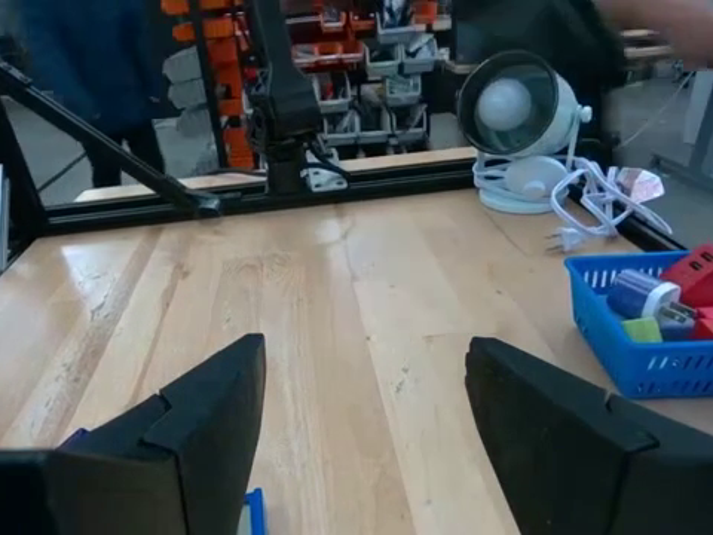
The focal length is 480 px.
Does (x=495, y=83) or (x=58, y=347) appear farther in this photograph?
(x=495, y=83)

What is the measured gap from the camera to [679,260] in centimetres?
38.7

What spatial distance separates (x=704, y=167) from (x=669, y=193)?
0.984ft

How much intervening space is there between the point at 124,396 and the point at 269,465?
5.63 inches

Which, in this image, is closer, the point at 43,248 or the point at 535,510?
the point at 535,510

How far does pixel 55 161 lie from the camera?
340.8cm

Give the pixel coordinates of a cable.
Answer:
(606, 199)

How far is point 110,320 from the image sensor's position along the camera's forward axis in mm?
457

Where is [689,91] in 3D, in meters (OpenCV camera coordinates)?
(2.449, -1.301, 3.736)

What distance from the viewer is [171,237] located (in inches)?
24.26

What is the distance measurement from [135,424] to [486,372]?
0.06 metres

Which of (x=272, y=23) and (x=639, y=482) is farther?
(x=272, y=23)

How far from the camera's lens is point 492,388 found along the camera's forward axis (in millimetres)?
94

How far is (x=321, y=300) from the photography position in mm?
471

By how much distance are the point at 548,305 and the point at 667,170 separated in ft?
9.75

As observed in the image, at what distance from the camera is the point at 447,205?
64.8 cm

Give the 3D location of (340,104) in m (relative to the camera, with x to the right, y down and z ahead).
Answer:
(-0.078, -0.763, 2.256)

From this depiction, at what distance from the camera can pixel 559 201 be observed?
56.8 cm
